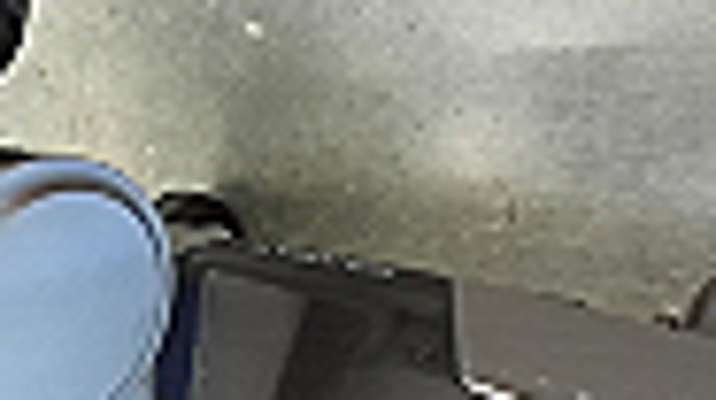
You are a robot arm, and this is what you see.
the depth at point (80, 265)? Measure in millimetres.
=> About 369 mm
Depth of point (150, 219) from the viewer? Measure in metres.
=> About 0.389 m
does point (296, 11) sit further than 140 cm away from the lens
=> No
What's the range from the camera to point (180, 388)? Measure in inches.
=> About 22.8 in
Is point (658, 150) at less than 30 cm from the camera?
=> No
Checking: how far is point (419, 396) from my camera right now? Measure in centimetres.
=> About 41.0 cm
